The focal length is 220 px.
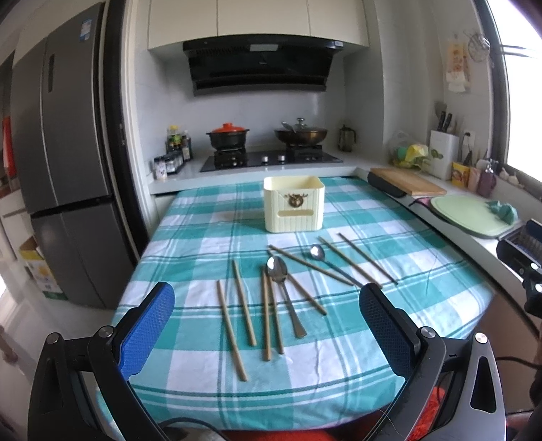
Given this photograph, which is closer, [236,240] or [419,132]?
[236,240]

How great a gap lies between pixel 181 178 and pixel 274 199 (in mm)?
599

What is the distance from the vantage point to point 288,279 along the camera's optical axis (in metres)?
0.44

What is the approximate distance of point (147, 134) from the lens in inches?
35.54

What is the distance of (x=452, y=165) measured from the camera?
83.5 centimetres

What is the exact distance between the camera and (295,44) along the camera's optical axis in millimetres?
921

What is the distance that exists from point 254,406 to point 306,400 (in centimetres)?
6.8

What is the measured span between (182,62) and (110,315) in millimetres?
1792

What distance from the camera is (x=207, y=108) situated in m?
1.31

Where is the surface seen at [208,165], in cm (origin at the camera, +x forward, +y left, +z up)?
(114.4, 33.7, 29.8)

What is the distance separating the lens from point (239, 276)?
1.469ft

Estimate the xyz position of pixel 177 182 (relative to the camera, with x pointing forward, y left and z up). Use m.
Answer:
(0.941, 0.425, 0.174)

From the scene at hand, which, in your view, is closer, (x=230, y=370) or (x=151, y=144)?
(x=230, y=370)

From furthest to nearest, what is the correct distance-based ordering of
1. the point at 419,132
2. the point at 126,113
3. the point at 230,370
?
1. the point at 419,132
2. the point at 126,113
3. the point at 230,370

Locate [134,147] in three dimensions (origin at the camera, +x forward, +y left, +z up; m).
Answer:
(0.771, 0.577, 0.313)

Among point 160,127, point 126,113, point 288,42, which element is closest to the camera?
point 126,113

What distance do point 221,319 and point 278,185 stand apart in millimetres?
432

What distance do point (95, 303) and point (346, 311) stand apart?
5.309 feet

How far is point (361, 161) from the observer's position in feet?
3.78

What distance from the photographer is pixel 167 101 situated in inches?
47.22

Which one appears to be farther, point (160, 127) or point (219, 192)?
point (160, 127)

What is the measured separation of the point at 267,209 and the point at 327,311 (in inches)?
12.48

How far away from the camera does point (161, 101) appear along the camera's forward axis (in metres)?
1.09
